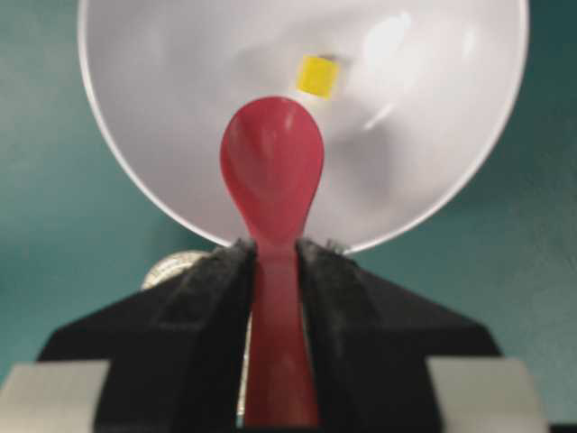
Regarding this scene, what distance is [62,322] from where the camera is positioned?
1.084 ft

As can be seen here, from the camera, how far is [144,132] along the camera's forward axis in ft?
0.734

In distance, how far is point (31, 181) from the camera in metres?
0.301

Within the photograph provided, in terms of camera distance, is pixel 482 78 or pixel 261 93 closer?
pixel 482 78

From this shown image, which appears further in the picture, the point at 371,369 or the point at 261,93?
the point at 261,93

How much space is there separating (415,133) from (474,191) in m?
0.057

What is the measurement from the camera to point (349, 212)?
227 mm

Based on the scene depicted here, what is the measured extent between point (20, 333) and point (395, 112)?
0.809ft

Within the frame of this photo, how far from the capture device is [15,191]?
1.000 ft

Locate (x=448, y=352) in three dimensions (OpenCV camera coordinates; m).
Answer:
(0.022, 0.017, 0.079)

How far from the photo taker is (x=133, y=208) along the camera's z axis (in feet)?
0.975

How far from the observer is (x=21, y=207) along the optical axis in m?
0.308

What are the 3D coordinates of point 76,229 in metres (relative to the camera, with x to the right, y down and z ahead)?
(-0.109, 0.002, 0.307)

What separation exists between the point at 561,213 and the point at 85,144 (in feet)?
0.743

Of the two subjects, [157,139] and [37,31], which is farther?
[37,31]

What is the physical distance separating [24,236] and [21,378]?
0.263 m

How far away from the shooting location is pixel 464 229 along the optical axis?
273 millimetres
